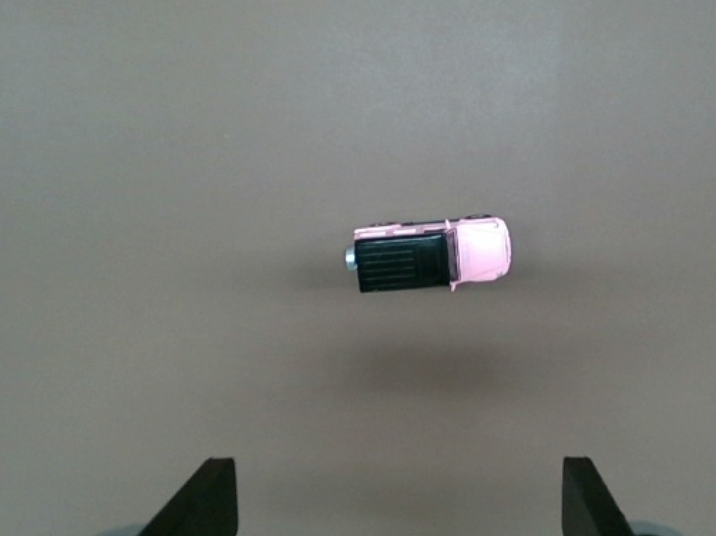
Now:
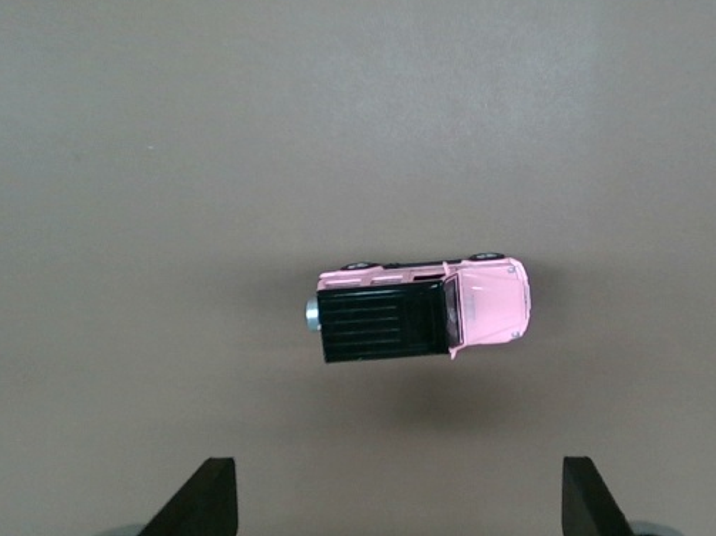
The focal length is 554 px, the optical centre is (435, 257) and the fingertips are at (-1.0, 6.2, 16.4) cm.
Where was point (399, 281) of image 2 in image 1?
[414, 233]
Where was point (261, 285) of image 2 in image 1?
[293, 255]
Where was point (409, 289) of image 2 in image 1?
[421, 238]
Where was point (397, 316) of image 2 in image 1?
[413, 257]
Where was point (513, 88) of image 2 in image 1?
[498, 81]
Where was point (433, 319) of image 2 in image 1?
[438, 260]
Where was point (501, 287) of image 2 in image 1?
[488, 239]
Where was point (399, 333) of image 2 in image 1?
[414, 270]
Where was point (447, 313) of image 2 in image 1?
[449, 256]
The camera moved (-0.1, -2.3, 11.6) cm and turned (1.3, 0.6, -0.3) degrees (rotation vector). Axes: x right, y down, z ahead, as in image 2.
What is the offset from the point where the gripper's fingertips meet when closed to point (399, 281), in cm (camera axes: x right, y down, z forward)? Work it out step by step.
Match in image 1: (414, 233)
Lens distortion: small
Without the rotation = (414, 233) rotated by (-1.3, -0.6, 0.3) degrees = (408, 245)
Parallax in y = 245 − 281 = -36 px
Pixels from centre = 245 − 257 = -12 px
Depth = (focal length × move down − pixels from centre × move ahead) / parallax = (554 × (-2.3) − (-12) × 11.6) / (-36) = (-1274.2 − (-139.2)) / (-36) = -1135 / (-36) = 31.5 cm
Right of the camera = (x − centre x) × depth / focal length = (399 − 435) × 31.5 / 554 = -2.0 cm
Down from the camera = (y − centre y) × depth / focal length = (281 − 257) × 31.5 / 554 = 1.4 cm
Offset = (right, down, depth) − fingertips = (-2.0, 1.4, 31.5) − (-1.0, 6.2, 16.4) = (-1.0, -4.8, 15.1) cm
Would closing now pinch that exact spot? no
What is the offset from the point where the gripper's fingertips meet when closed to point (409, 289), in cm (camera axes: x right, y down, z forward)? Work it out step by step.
Match in image 1: (421, 238)
Lens distortion: small
Without the rotation = (421, 238) rotated by (-1.3, -0.6, 0.3) degrees = (415, 250)
Parallax in y = 250 − 289 = -39 px
Pixels from centre = 250 − 257 = -7 px
Depth = (focal length × move down − pixels from centre × move ahead) / parallax = (554 × (-2.3) − (-7) × 11.6) / (-39) = (-1274.2 − (-81.2)) / (-39) = -1193 / (-39) = 30.6 cm
Right of the camera = (x − centre x) × depth / focal length = (409 − 435) × 30.6 / 554 = -1.4 cm
Down from the camera = (y − centre y) × depth / focal length = (289 − 257) × 30.6 / 554 = 1.8 cm
Offset = (right, down, depth) − fingertips = (-1.4, 1.8, 30.6) − (-1.0, 6.2, 16.4) = (-0.4, -4.4, 14.2) cm
Would closing now pinch that exact spot? no
